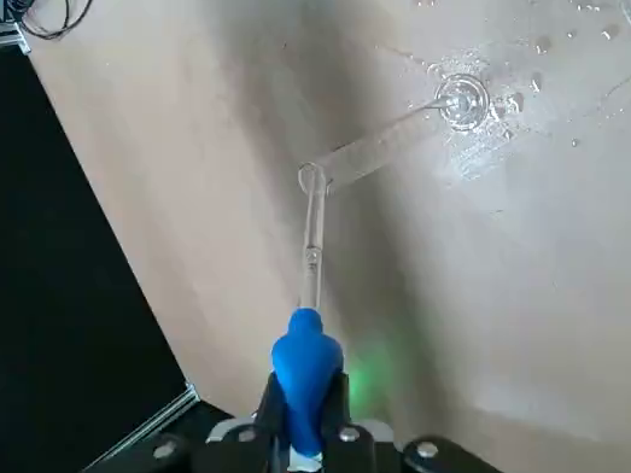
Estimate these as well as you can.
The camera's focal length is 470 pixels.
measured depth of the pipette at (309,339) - 15 cm
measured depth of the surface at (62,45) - 111 cm
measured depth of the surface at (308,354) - 14 cm
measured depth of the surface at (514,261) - 53 cm
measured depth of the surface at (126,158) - 114 cm
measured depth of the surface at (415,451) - 10 cm
